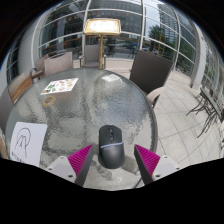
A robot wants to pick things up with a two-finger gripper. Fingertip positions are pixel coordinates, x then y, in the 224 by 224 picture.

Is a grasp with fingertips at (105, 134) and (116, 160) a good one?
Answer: No

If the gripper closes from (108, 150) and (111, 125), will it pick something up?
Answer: No

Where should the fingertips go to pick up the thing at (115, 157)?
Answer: [[94, 146], [126, 146]]

